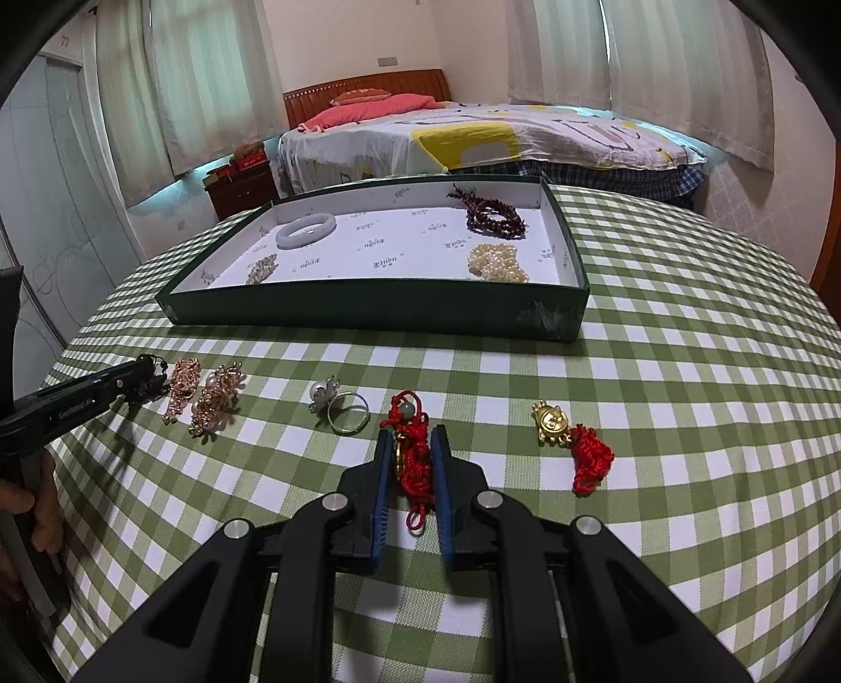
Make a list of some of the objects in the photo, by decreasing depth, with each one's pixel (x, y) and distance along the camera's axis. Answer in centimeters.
brown wooden nightstand: [252, 188], 171.5 cm
red pillow: [404, 103], 163.5 cm
red pillow: [359, 95], 162.5 cm
bed: [576, 146], 55.3 cm
white jade bangle: [321, 225], 33.5 cm
pearl bracelet: [491, 262], 20.0 cm
rose gold bracelet: [185, 375], 18.1 cm
rose gold bracelet: [218, 395], 15.4 cm
green box tray: [533, 311], 14.8 cm

